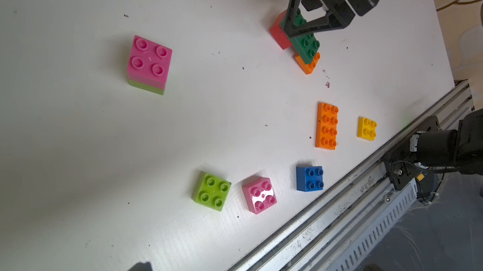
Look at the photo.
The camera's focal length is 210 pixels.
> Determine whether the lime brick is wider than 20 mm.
Yep
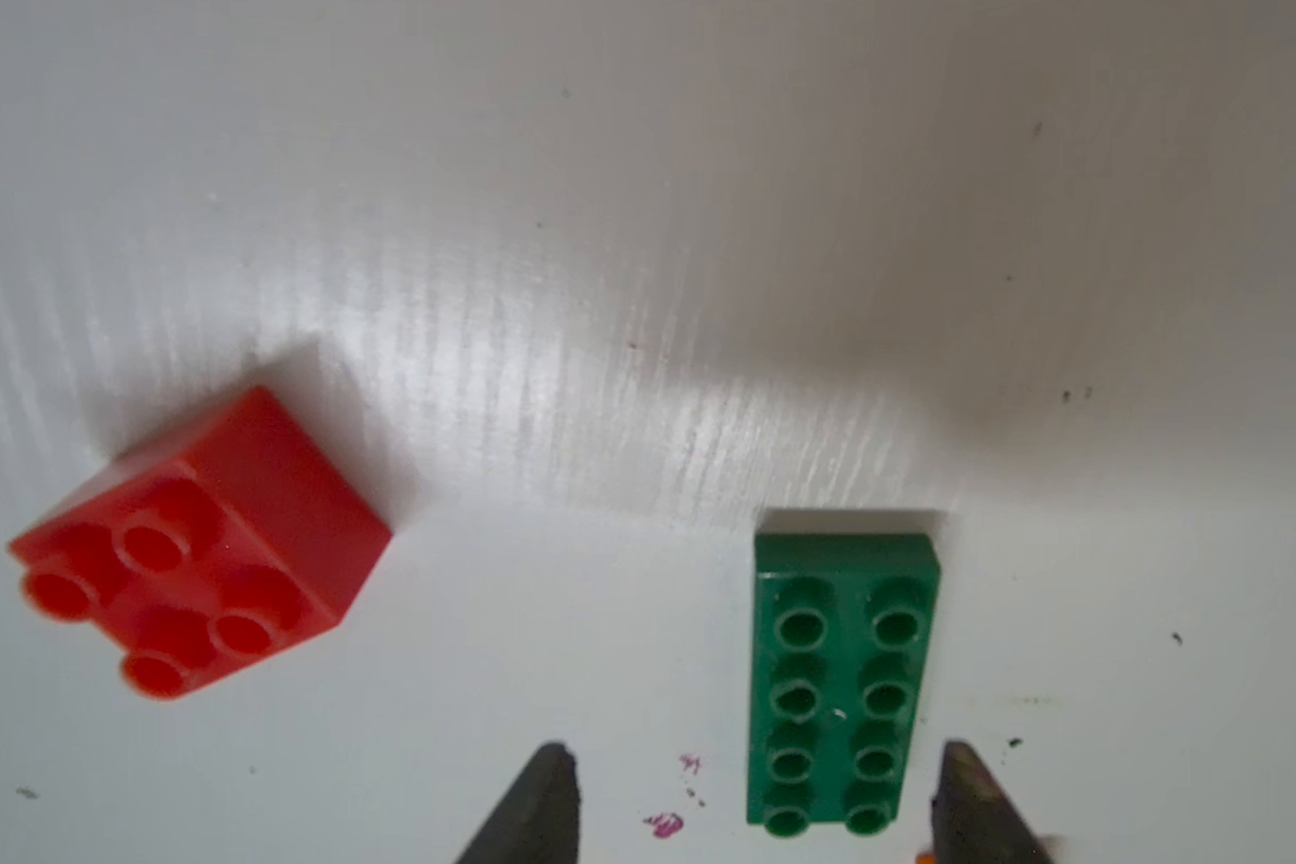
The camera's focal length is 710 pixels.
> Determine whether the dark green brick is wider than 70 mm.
Nope
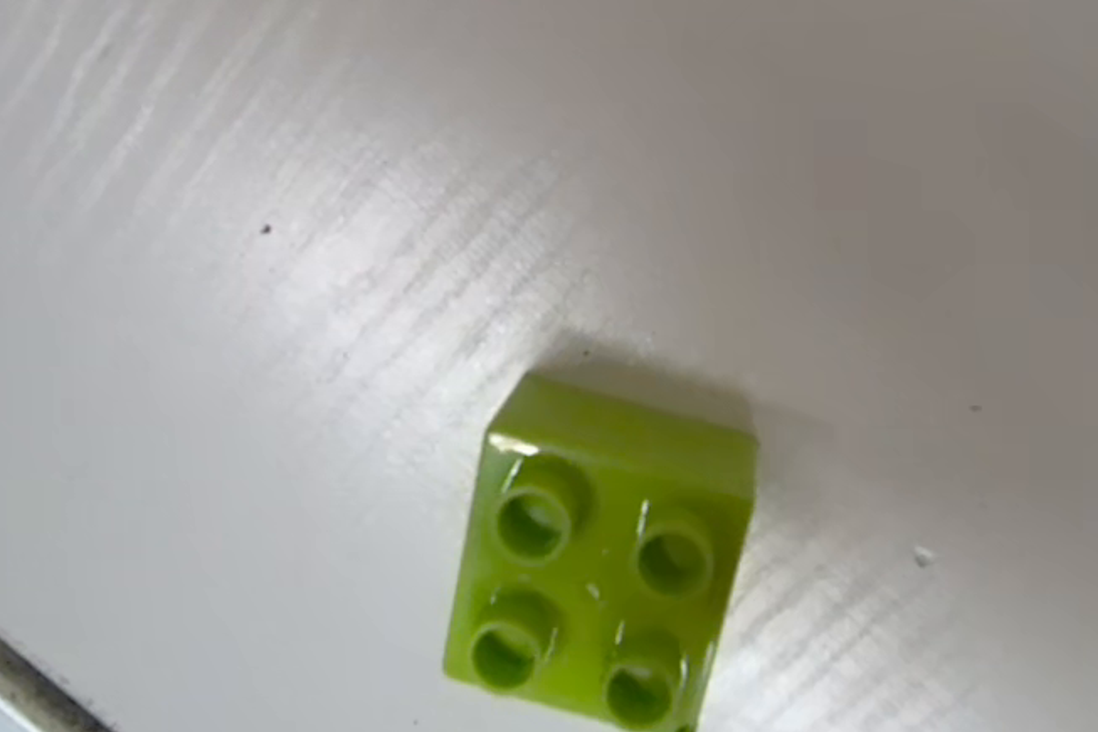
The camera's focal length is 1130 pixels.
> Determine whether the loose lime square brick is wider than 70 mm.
Nope
